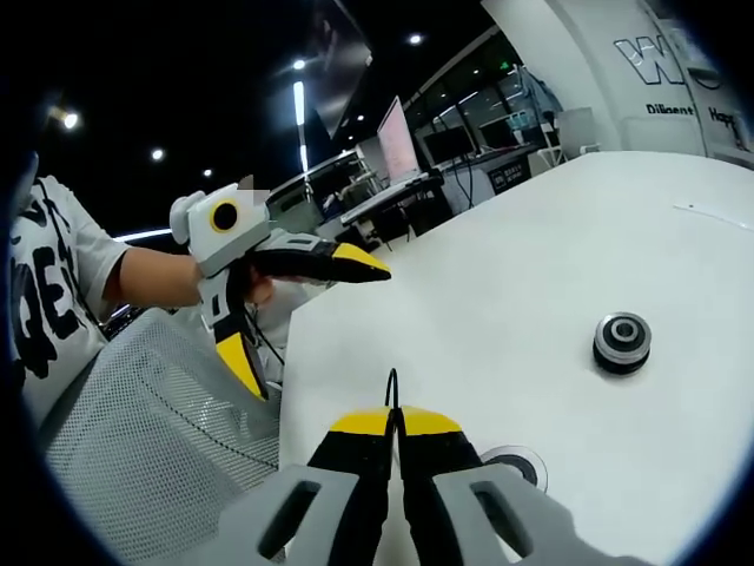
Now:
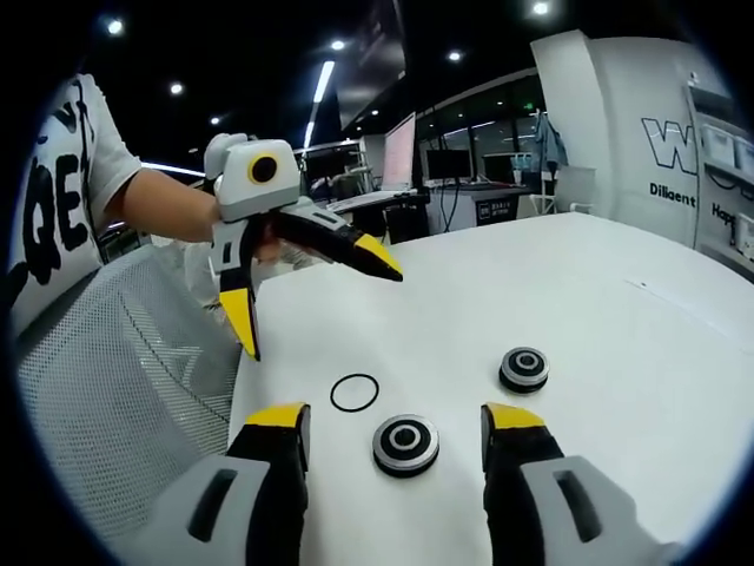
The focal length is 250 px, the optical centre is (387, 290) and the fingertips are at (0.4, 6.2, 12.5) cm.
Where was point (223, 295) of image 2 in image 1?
[219, 346]
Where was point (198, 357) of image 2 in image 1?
[231, 412]
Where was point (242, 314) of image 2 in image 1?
[240, 359]
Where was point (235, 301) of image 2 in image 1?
[231, 349]
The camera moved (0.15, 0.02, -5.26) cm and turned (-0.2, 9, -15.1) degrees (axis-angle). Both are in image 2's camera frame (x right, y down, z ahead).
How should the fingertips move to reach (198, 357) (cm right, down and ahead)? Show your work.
In image 1: (231, 412)
Lens distortion: noticeable, but triangulation still works here
With the camera's turn undone = (231, 412) rotated by (0.2, -9, 15.1) degrees = (139, 371)
Disparity in x = 139 − 198 = -59 px
Pixels from centre = 139 − 387 = -248 px
Depth = (focal length × move right − pixels from centre × move ahead) / disparity = (250 × 0.15 − (-248) × (-5.26)) / (-59) = (37.5 − 1304.48) / (-59) = -1266.98 / (-59) = 21.5 cm
Right of the camera ≈ -21.2 cm
Down from the camera ≈ 7.6 cm
From the fingertips = (right, down, depth) − fingertips = (-21.2, 7.6, 21.5) − (0.4, 6.2, 12.5) = (-21.6, 1.4, 9.0) cm
Between the fingers? no
